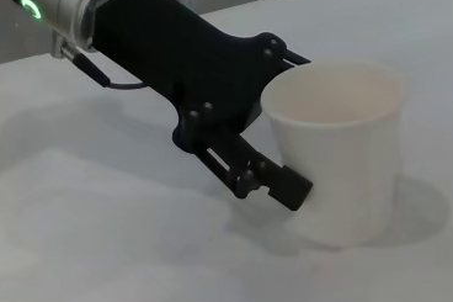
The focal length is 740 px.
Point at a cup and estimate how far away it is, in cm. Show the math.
Position in the image: (339, 151)
Edge pixels: (332, 61), (332, 247)
Apparent size = 247 - 61 = 186 px
Real size ≈ 9.8 cm
Depth = focal length × real size / apparent size = 740 × 9.8 / 186 = 39.0 cm
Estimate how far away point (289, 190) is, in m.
0.369
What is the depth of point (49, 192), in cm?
48.2
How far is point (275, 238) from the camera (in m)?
0.416
